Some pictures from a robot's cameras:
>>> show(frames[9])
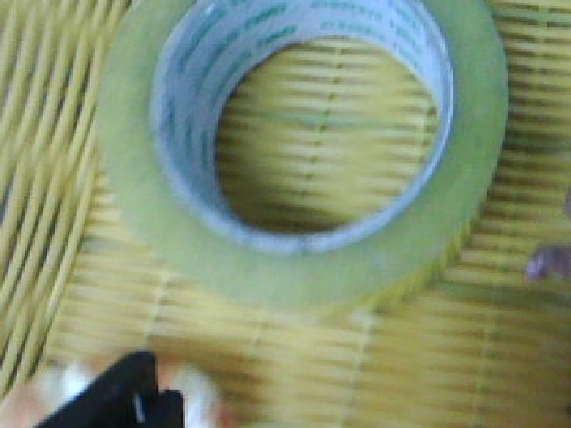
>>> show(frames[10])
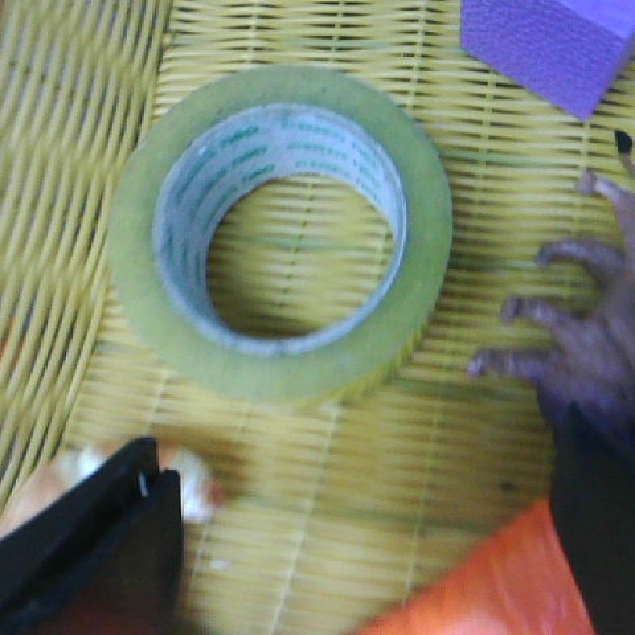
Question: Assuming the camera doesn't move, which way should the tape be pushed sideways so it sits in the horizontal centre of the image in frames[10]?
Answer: left

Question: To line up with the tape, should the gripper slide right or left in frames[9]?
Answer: right

